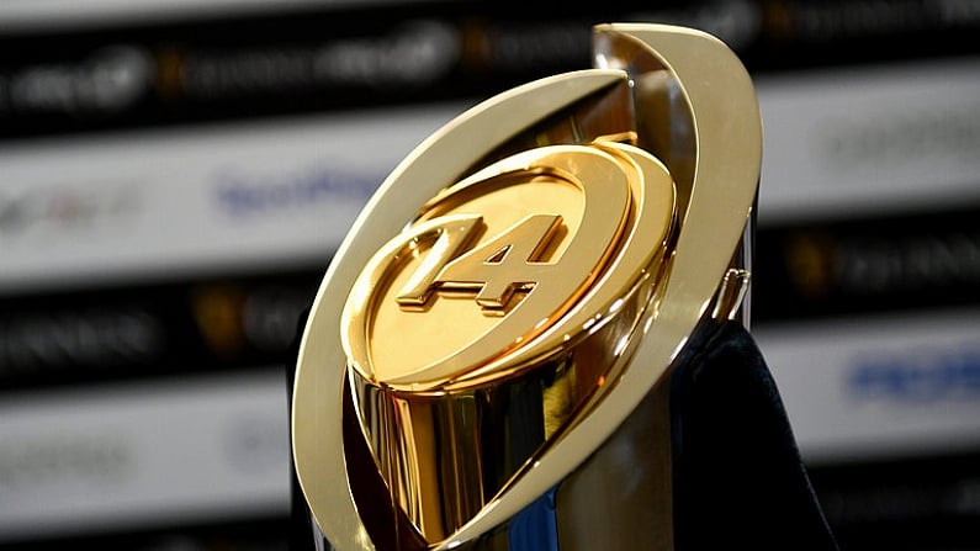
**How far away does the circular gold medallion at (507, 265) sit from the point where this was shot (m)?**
About 0.676m

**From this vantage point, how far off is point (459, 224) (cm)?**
About 71.4cm

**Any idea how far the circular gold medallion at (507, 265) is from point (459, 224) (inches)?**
About 1.8in

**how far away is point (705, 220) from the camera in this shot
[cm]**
About 65.1cm

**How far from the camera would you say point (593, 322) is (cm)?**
About 63.6cm

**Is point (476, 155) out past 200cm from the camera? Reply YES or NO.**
NO

